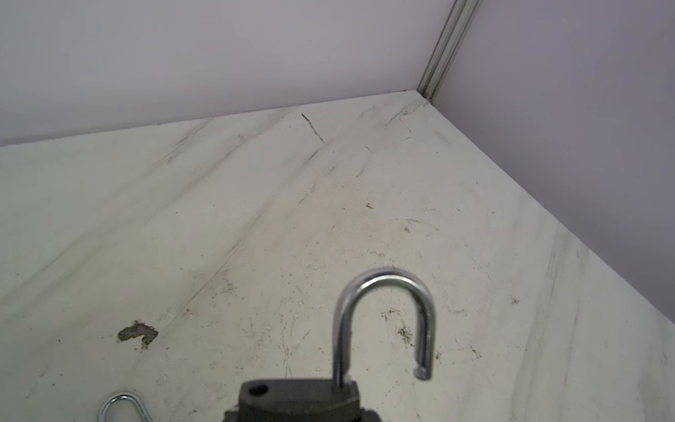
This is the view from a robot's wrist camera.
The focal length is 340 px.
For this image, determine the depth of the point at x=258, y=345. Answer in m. The depth is 0.298 m.
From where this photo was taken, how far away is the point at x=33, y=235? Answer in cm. I'd estimate 30.5 cm.
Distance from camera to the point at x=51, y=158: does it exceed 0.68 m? no
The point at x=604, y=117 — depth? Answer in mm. Maybe 545 mm.
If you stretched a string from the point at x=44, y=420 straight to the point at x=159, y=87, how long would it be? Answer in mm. The distance is about 380 mm.
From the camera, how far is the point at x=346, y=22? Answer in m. The depth is 0.557 m.
